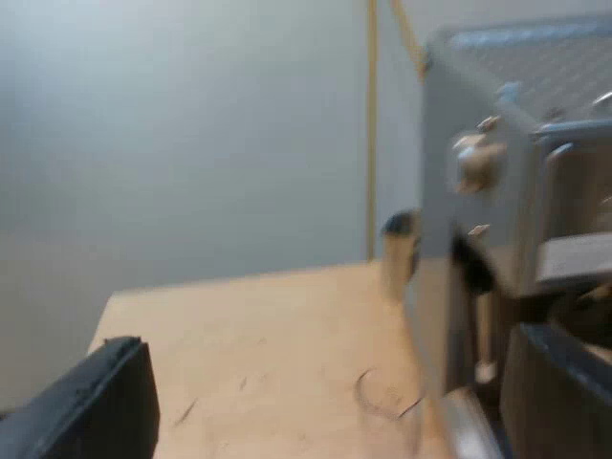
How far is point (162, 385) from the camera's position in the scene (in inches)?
24.95

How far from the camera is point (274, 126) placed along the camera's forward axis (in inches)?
44.86

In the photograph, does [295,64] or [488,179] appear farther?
[295,64]

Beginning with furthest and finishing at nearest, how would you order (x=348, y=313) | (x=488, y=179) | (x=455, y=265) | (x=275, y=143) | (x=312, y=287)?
1. (x=275, y=143)
2. (x=312, y=287)
3. (x=348, y=313)
4. (x=455, y=265)
5. (x=488, y=179)

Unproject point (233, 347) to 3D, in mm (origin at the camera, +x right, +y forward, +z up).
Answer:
(-93, 677, -121)

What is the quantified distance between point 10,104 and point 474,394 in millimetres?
967

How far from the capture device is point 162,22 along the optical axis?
1.02 m

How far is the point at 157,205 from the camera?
1194mm

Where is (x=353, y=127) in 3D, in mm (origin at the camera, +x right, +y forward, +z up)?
(79, 1158, 233)

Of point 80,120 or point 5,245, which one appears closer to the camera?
point 80,120

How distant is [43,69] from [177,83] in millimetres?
231

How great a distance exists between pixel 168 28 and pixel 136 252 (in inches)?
18.57

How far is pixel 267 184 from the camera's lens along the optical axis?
1198 mm

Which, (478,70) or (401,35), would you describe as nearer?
(478,70)

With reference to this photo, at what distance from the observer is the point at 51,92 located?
1.06 meters

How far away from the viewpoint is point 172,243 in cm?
124.2

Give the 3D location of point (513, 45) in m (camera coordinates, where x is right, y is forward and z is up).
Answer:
(0.151, 0.440, 0.149)

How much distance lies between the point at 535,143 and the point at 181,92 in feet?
2.95

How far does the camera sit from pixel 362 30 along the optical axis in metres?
1.06

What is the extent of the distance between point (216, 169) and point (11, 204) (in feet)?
1.34

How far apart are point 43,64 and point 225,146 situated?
34.7cm

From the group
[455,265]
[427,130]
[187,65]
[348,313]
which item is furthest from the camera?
[187,65]

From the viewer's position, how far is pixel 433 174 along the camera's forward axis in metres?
0.50
